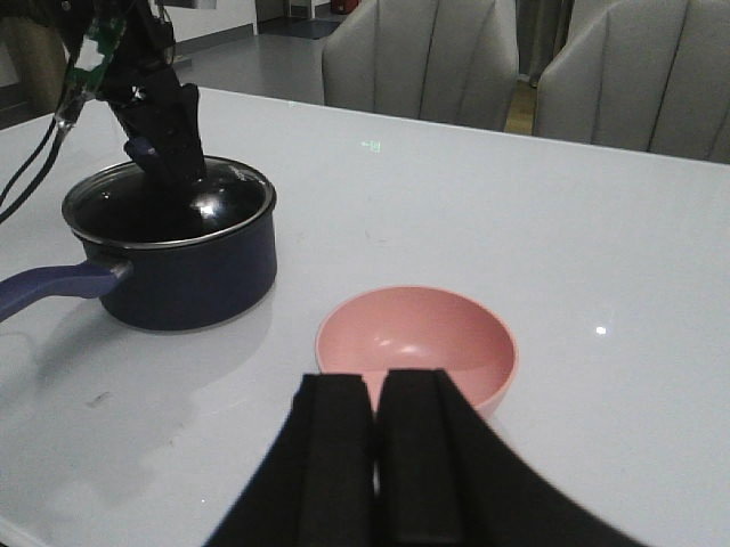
Q: How far does the point at <564, 166> lie from the point of view of this shot (inches)?
A: 30.5 inches
Q: which of the point at <219, 490> and the point at <147, 112> does the camera see from farther away
A: the point at <147, 112>
Q: Range to the empty pink bowl located at <416, 336> (inches)?
A: 17.2 inches
Q: How far is the point at <346, 326> from where the picture was taken (inches)?
A: 16.5 inches
Q: What depth does the camera see the point at <419, 157> at (inches)?
A: 31.6 inches
Q: How much is the distance from the empty pink bowl located at <416, 336> to the point at <564, 166> (inches)?
A: 17.8 inches
